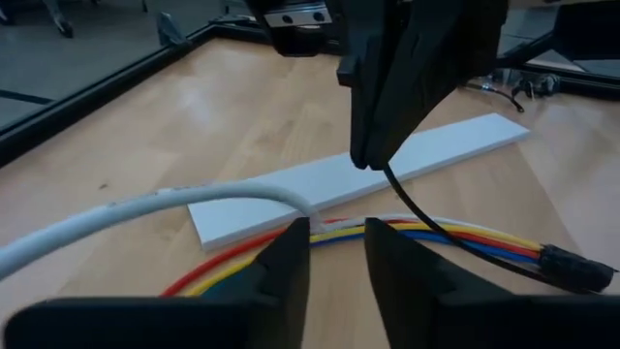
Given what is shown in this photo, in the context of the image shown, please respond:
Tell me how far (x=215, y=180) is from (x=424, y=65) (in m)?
0.20

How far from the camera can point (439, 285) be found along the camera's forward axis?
0.06 m

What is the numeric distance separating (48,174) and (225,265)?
174 millimetres

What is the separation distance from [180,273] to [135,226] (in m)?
0.06

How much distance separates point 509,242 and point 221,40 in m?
0.53

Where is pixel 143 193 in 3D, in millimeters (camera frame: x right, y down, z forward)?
(-132, 13, 246)

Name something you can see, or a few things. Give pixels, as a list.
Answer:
- white cable [295,203]

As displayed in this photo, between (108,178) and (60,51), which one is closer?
(108,178)

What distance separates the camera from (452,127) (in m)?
0.37

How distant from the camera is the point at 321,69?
49.3cm

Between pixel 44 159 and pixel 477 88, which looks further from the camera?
pixel 477 88

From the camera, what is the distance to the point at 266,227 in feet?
0.76

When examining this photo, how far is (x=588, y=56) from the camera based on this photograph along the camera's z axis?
0.13m

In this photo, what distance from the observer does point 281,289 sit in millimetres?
61

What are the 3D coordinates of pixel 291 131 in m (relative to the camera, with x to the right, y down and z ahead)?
(-0.023, -0.050, 0.340)

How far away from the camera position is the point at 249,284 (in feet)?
0.20

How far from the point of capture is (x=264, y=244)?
21.9 cm

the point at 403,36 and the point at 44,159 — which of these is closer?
the point at 403,36
